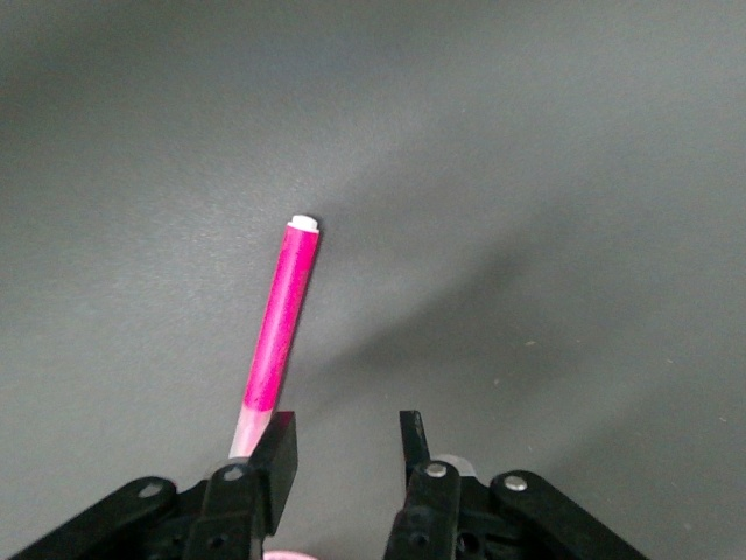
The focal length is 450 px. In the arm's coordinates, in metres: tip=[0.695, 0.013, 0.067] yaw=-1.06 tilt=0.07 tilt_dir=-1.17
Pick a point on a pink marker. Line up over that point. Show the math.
Pink marker: at (301, 232)
Where the gripper would land: (347, 394)
Offset right in the image ≈ -0.019 m
Offset up in the image ≈ 0.082 m
Image right, in the arm's axes = (cos(yaw), sin(yaw)) = (cos(-1.06), sin(-1.06)) = (0.489, -0.872)
Image up, in the arm's axes = (-sin(yaw), cos(yaw)) = (0.872, 0.489)
Move = offset right · image right + offset up · image up = -0.019 · (0.489, -0.872) + 0.082 · (0.872, 0.489) = (0.062, 0.057) m
Target = tip + move = (0.695, 0.013) + (0.062, 0.057) = (0.757, 0.070) m
Distance to move = √(0.062² + 0.057²) = 0.084 m
Lined up already (within 0.02 m)? 0.084 ≥ 0.02, so no
